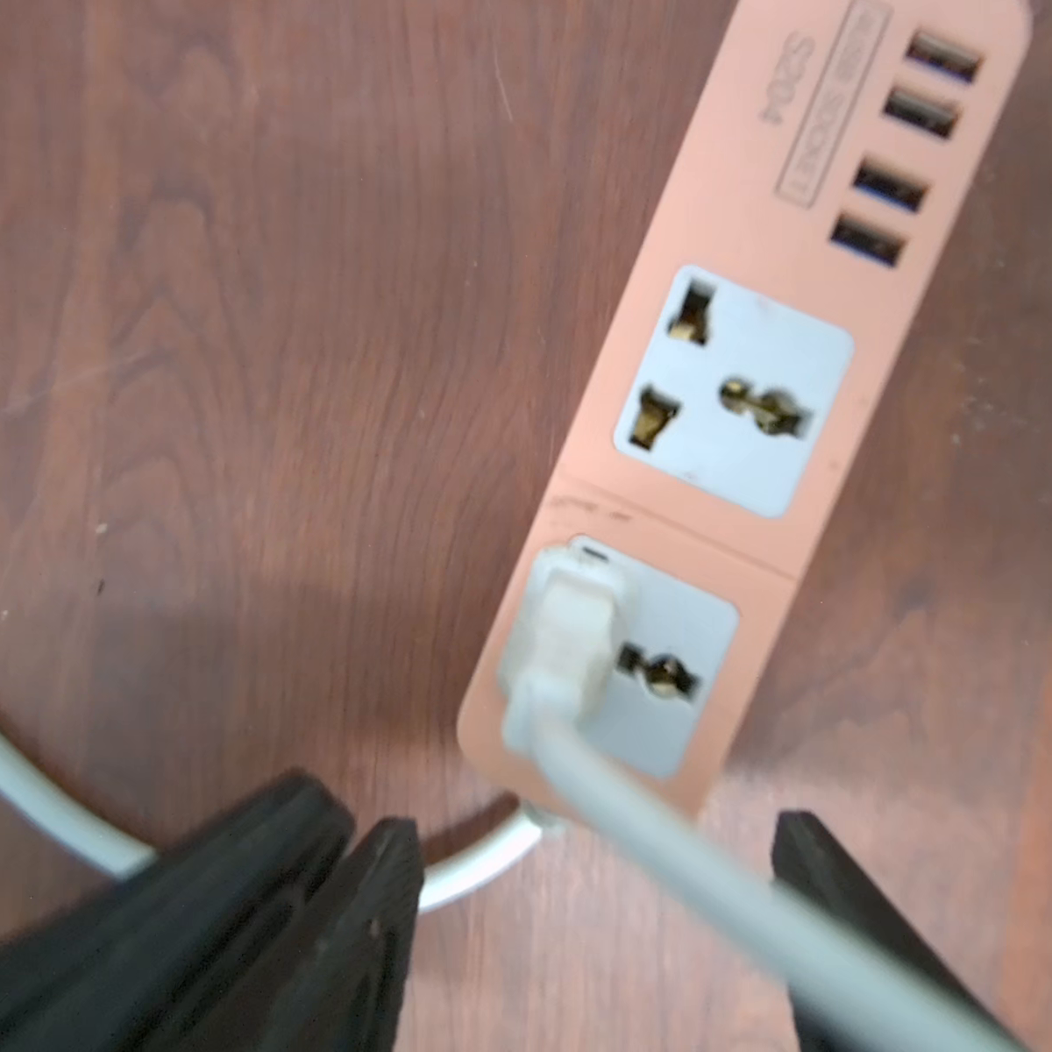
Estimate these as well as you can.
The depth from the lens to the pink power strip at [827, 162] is 10 centimeters.
